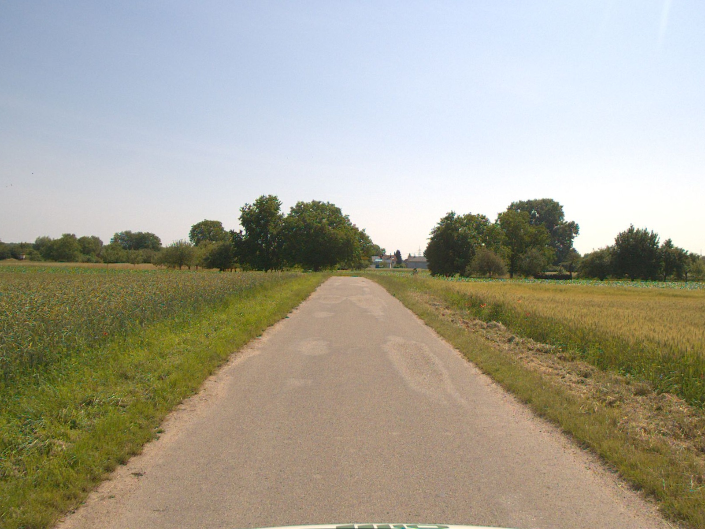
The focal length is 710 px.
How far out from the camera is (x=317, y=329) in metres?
16.0

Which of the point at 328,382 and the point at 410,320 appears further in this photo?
the point at 410,320

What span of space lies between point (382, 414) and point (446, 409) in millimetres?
771

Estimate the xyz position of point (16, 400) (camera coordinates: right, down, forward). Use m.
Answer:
(-3.24, 1.24, 6.88)

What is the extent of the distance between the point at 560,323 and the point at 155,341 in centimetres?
747

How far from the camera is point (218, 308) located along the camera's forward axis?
18.2 metres

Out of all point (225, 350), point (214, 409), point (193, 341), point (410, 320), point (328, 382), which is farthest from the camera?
point (410, 320)

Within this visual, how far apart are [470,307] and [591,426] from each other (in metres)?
14.9

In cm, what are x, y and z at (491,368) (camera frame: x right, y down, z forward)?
(199, 141, 1017)

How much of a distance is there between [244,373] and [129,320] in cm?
286

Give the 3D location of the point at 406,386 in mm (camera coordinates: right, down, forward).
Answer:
(682, 1466, 8941)

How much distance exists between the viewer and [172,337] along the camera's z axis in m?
12.7

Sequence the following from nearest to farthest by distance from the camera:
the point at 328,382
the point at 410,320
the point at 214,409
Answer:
the point at 214,409 < the point at 328,382 < the point at 410,320

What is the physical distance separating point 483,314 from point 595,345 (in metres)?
7.54

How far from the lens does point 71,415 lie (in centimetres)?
651

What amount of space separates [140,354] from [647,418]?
21.7 feet

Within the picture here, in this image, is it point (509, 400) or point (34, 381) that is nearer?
point (34, 381)

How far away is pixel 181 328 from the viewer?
46.2 feet

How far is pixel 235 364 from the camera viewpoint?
10.8 meters

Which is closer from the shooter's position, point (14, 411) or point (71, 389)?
point (14, 411)

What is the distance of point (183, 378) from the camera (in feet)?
27.9

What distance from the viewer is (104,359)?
8.96 meters

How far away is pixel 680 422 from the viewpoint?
21.8 feet
